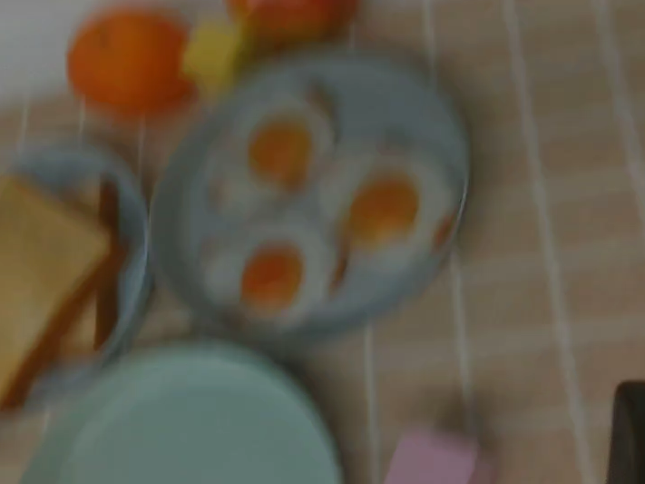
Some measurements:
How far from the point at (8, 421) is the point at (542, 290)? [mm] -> Best guess: 308 millimeters.
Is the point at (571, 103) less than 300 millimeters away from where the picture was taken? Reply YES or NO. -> NO
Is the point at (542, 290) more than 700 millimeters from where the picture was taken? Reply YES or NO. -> NO
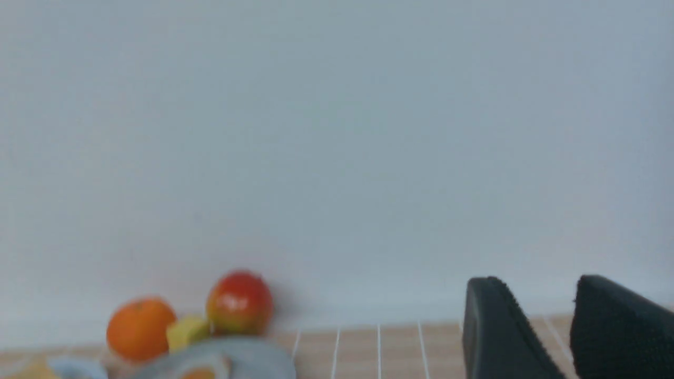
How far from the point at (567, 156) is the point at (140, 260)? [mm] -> Best guess: 542 millimeters.
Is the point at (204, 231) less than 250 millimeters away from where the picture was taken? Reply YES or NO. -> NO
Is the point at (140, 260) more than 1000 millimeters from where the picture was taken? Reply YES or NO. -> NO
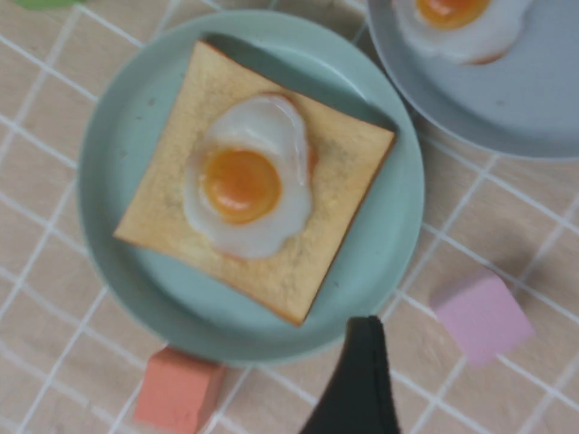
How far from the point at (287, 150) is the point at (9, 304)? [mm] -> Best guess: 194 millimeters.
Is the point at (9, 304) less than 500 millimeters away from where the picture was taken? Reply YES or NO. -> YES
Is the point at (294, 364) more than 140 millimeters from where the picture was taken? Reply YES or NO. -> YES
